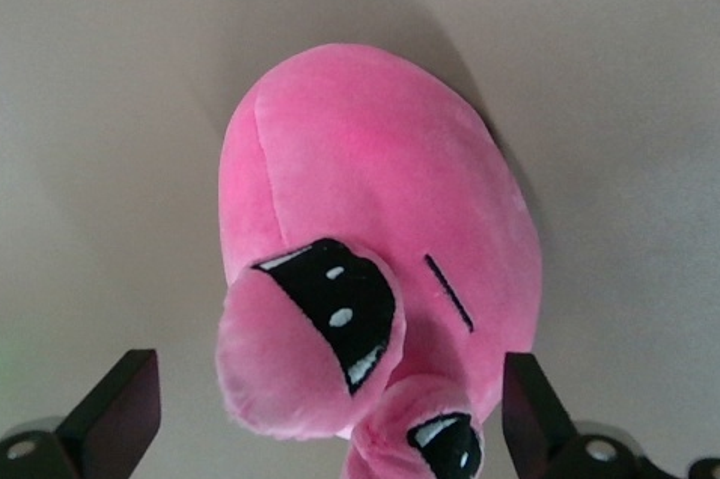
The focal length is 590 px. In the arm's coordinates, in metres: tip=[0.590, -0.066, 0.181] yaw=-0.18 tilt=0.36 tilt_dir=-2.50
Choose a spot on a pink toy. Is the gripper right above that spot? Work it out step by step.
Pink toy: at (381, 252)
Where the gripper would land: (331, 385)
Offset right in the image ≈ 0.003 m
Offset up in the image ≈ 0.015 m
Image right, in the arm's axes = (cos(yaw), sin(yaw)) = (cos(-0.18), sin(-0.18)) = (0.984, -0.179)
Image up, in the arm's axes = (-sin(yaw), cos(yaw)) = (0.179, 0.984)
Move = offset right × image right + offset up × image up = 0.003 × (0.984, -0.179) + 0.015 × (0.179, 0.984) = (0.006, 0.014) m
Target = tip + move = (0.590, -0.066) + (0.006, 0.014) = (0.596, -0.052) m
Length of the move = √(0.006² + 0.014²) = 0.015 m
Lined up (within 0.02 m)? 0.015 < 0.02, so yes
